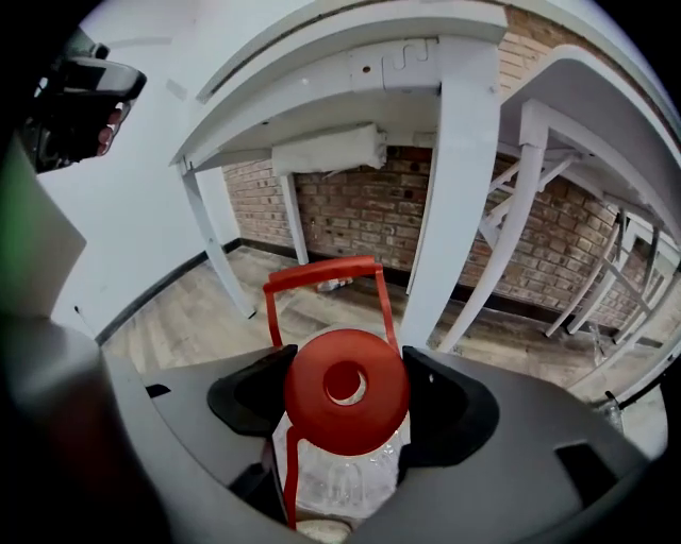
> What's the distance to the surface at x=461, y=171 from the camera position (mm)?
115
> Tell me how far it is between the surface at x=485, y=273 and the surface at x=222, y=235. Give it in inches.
72.2
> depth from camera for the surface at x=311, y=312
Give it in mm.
794
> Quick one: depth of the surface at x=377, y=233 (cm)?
81.1
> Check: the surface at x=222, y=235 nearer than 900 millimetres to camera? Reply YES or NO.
NO
